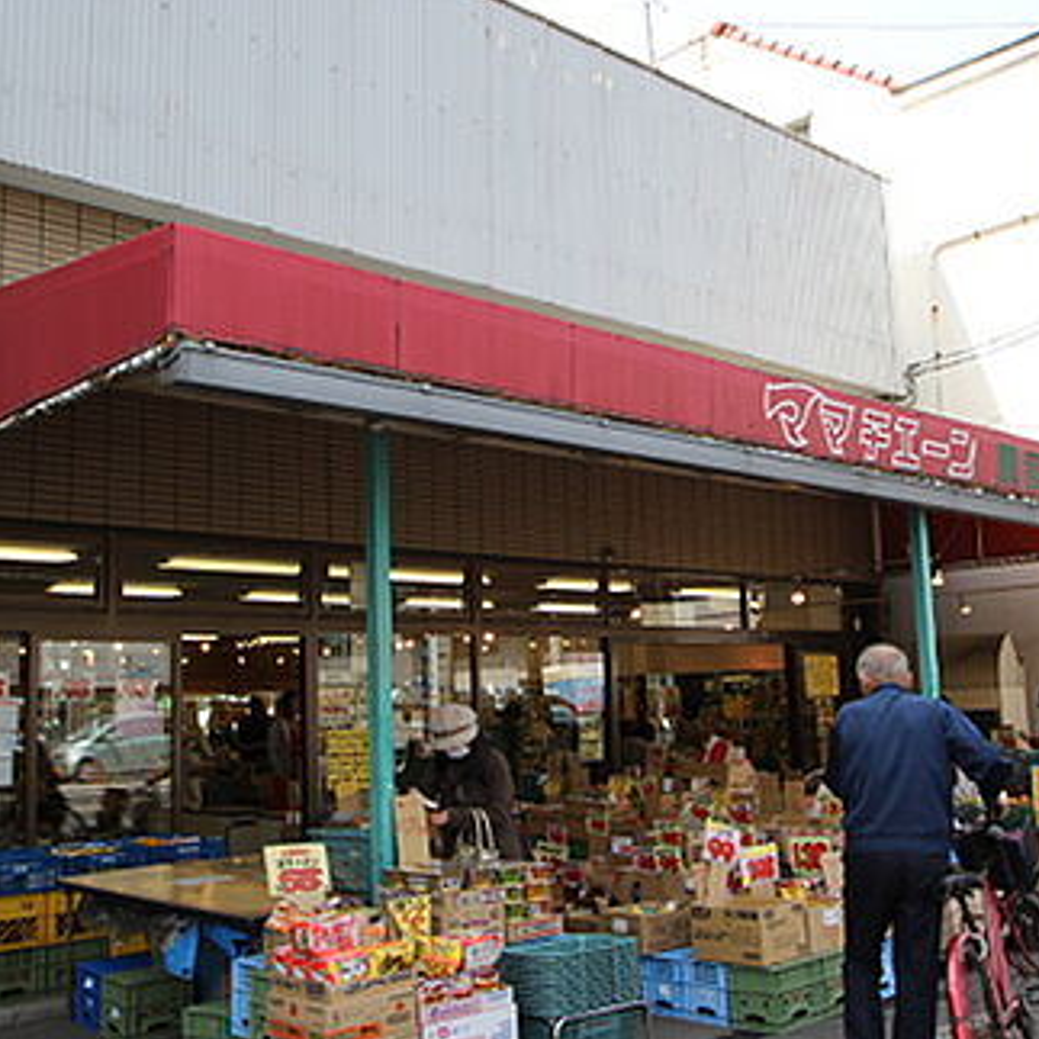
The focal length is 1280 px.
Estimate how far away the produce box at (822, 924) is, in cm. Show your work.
Opposite edges: (822, 901), (822, 955)
Actual span ≈ 31.1 cm
Span in pixels = 955 - 901 = 54 px
Depth = focal length · actual span / span in pixels = 1280 · 31.1 / 54 = 737.2 cm
